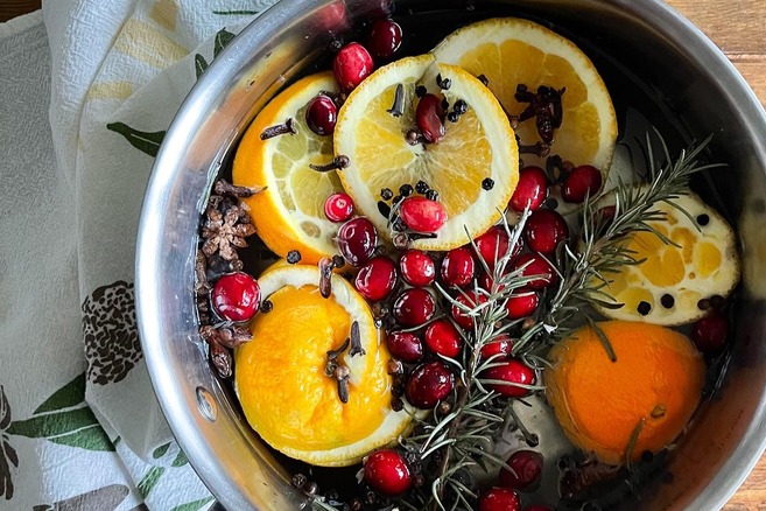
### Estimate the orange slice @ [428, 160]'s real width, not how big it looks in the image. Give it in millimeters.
~72 mm

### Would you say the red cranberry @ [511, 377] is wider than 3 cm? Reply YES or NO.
NO

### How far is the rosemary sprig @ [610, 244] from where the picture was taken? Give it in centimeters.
~49.5 cm

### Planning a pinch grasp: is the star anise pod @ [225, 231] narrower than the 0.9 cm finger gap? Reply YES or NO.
NO

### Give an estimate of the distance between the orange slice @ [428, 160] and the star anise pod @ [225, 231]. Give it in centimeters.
~8.2 cm

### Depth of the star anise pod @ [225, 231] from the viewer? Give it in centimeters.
~50.2 cm

